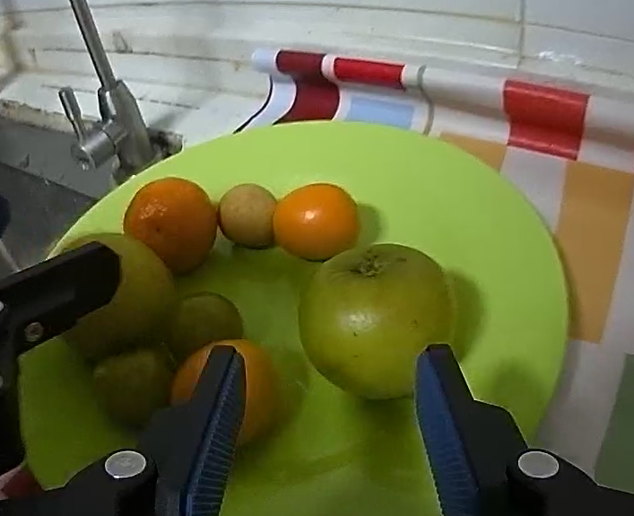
| farther one between the surface at (437, 196) and the surface at (373, 250) | The surface at (437, 196) |
| farther one between the surface at (594, 327) and the surface at (351, 317) | The surface at (594, 327) |
| farther one between the surface at (414, 255) and the surface at (186, 15) | The surface at (186, 15) |
| the surface at (268, 208) range from camera | 23.6 cm |
